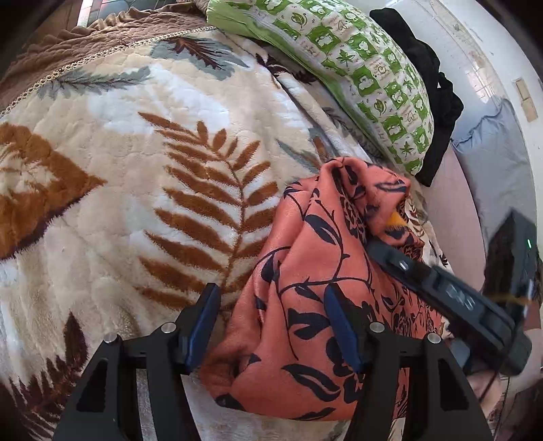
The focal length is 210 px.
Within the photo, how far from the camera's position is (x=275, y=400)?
80mm

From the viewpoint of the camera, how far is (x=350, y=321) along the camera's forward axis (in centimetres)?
8.1

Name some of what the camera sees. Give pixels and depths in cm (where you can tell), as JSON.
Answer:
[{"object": "grey pillow", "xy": [492, 159]}, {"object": "leaf-patterned blanket", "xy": [135, 169], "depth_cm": 11.0}, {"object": "coral garment", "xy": [304, 271], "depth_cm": 11.9}, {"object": "black garment", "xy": [437, 101]}, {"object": "brown ruffled cover", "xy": [102, 37]}, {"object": "green-and-white pillow", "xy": [355, 78], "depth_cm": 23.3}]

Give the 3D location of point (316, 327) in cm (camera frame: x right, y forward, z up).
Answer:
(2.5, 10.4, -5.2)

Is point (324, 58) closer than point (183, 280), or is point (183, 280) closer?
point (183, 280)

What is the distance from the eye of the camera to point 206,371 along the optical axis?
0.092 m

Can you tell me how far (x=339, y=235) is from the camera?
0.135 meters

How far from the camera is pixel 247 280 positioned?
5.25 inches

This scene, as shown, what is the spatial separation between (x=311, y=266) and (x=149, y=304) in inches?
3.69

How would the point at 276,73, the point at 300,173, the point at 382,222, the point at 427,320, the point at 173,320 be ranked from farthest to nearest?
1. the point at 427,320
2. the point at 276,73
3. the point at 300,173
4. the point at 382,222
5. the point at 173,320

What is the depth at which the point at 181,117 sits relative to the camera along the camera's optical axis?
0.143 metres

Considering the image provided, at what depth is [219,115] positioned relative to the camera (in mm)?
165

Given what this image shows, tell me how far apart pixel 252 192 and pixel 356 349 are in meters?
0.127

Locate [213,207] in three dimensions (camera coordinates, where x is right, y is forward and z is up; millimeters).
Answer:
(-38, 135, 18)

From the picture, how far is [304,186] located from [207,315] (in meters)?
0.119

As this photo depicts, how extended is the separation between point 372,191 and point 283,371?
0.467 ft

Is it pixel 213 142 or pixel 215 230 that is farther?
pixel 213 142

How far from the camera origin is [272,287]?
0.380 feet
